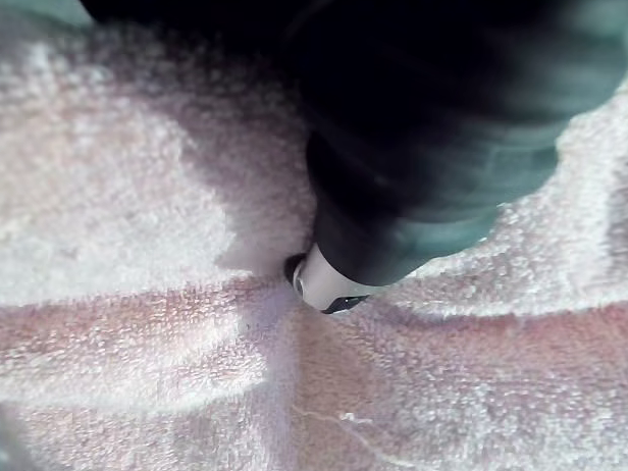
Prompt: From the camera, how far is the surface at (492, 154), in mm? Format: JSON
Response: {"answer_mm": 66}

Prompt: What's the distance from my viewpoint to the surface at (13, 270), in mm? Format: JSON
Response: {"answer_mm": 100}

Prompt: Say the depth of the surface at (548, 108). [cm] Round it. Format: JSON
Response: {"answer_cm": 6}

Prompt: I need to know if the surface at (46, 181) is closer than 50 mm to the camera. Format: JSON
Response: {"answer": false}

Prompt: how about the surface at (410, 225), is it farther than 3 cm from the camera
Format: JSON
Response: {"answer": true}

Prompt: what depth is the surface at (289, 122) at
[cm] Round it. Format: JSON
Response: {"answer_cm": 9}

